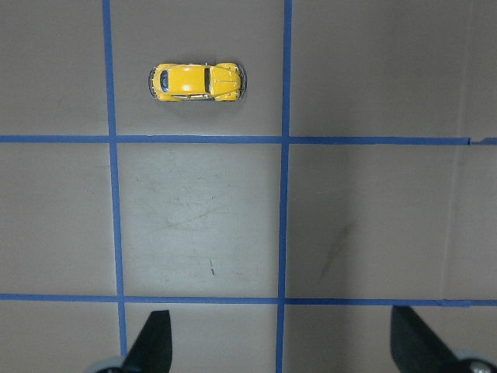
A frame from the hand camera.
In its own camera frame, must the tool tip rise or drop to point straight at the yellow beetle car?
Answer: up
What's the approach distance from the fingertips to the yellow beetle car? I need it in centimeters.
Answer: 31.1
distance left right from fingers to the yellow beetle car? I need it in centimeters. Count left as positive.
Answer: 11.1
